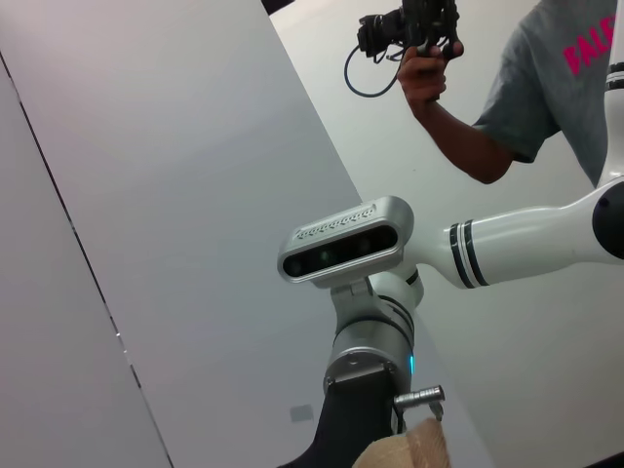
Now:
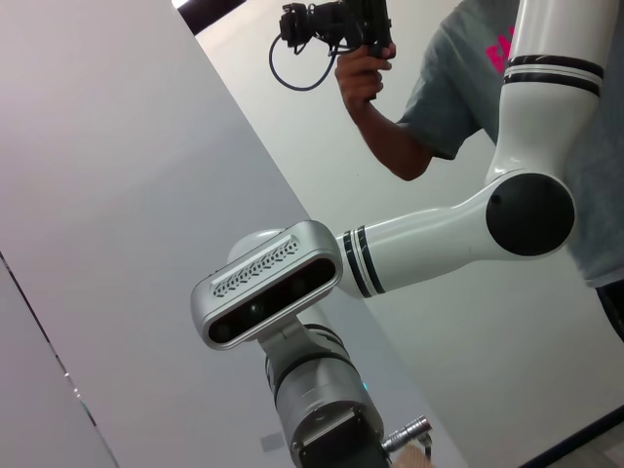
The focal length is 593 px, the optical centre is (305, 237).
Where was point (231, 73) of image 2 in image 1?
[298, 58]
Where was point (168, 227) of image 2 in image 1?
[223, 196]
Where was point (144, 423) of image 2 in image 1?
[181, 379]
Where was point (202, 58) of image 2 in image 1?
[274, 37]
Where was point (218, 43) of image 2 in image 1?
[289, 27]
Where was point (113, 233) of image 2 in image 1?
[171, 196]
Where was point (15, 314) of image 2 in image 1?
[72, 261]
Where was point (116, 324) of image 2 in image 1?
[165, 282]
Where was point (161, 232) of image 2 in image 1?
[216, 200]
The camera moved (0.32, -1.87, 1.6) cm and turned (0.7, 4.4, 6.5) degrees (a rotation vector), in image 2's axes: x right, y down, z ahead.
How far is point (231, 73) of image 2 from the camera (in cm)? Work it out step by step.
Same point in image 1: (298, 58)
Lens distortion: small
With the camera's turn undone = (298, 58) rotated by (-0.7, -4.4, -6.5) degrees = (233, 69)
Shift in y = 69 - 73 = -4 px, too small to triangulate
Depth ≈ 252.5 cm
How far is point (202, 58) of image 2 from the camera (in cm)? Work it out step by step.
Same point in image 1: (274, 37)
Lens distortion: small
With the camera's turn undone = (274, 37) rotated by (-0.7, -4.4, -6.5) degrees = (206, 51)
Shift in y = 51 - 58 = -7 px, too small to triangulate
Depth ≈ 89.2 cm
